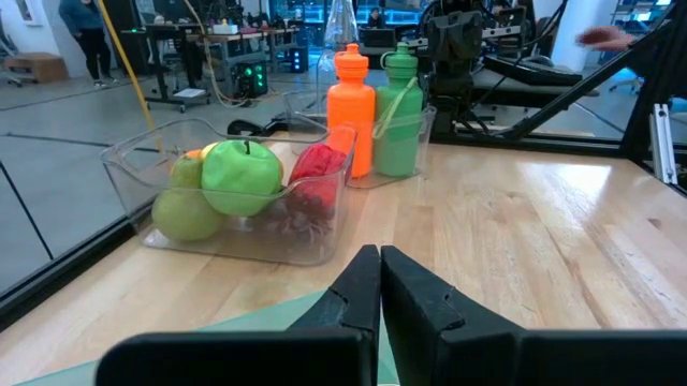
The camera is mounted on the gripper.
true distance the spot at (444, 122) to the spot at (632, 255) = 0.413 meters
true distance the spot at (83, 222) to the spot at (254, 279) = 2.138 meters
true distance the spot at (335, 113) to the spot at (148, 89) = 4.848 meters
